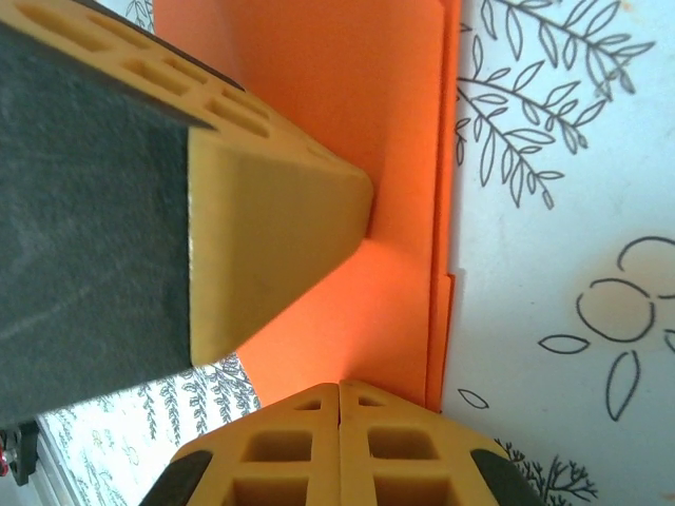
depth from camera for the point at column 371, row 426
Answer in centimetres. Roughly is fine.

7 centimetres.

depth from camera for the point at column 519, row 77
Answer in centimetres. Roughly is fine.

6 centimetres.

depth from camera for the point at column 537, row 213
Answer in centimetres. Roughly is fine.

6 centimetres.

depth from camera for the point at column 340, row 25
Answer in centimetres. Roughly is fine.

8 centimetres.

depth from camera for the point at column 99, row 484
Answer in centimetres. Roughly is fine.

22 centimetres.

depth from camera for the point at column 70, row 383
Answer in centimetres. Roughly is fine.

5 centimetres.

